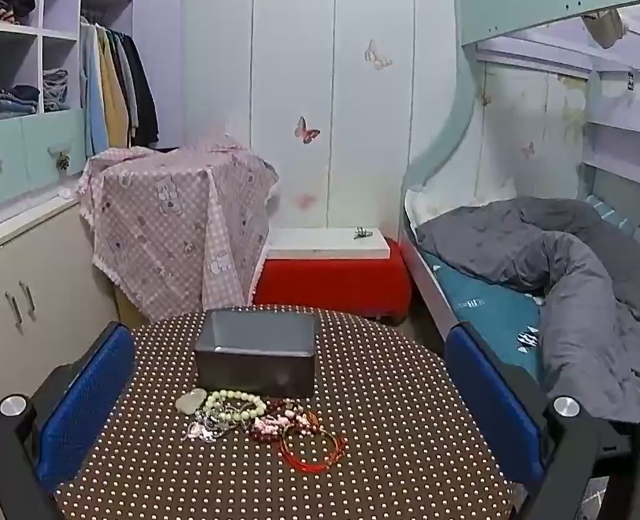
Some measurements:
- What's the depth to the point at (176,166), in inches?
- approximately 48.2 inches
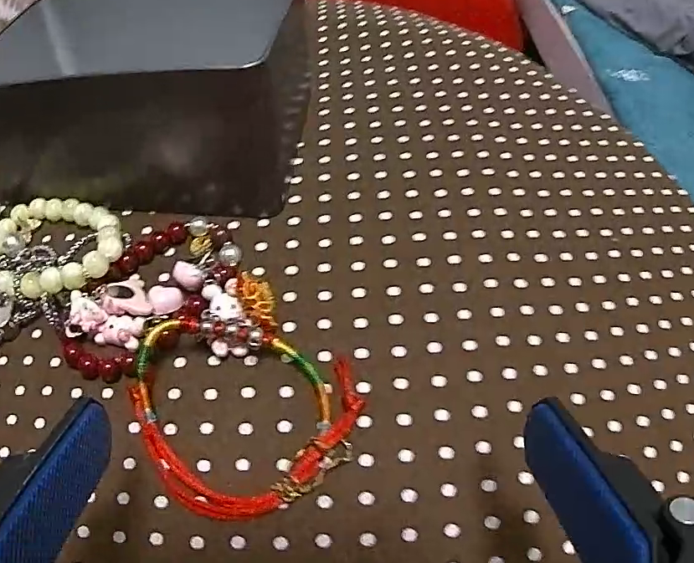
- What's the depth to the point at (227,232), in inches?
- approximately 7.6 inches
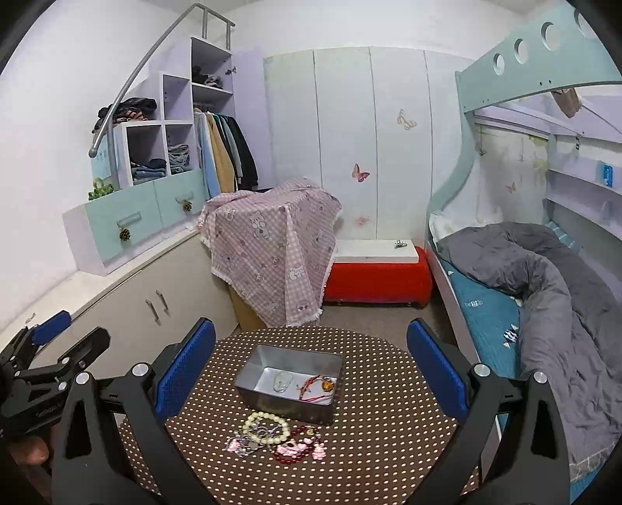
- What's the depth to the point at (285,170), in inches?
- approximately 65.8 inches
